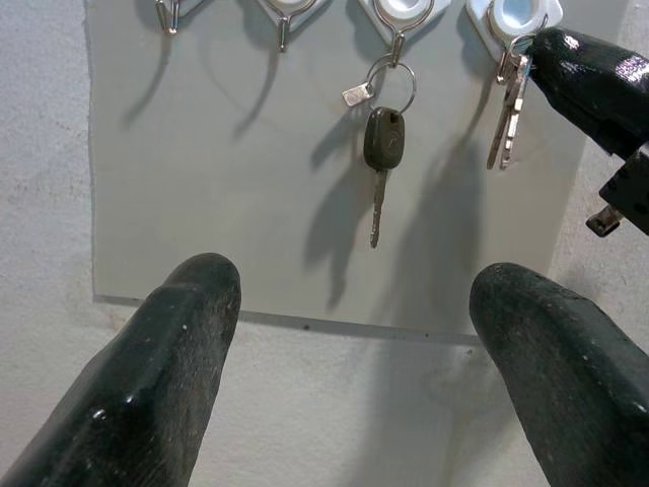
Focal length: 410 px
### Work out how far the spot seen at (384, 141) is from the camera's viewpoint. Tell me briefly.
It's 0.220 m away.

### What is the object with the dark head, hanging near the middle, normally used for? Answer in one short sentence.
It is a key, normally used to open a lock or start a vehicle.

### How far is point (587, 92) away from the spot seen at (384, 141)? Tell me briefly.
The distance is about 0.093 m.

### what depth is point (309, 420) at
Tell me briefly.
The depth is 0.300 m.

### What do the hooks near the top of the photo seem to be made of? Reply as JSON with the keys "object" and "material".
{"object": "hooks", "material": "metal"}

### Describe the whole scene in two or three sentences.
A row of hooks on white mounts is fixed to a pale grey panel against a rough whitish wall, and keys hang from two of them. Two dark gripper fingers reach in from the bottom of the view, and another dark gripper-like part comes in from the right, close to one set of keys. Shadows of the hooks and keys fall across the panel.

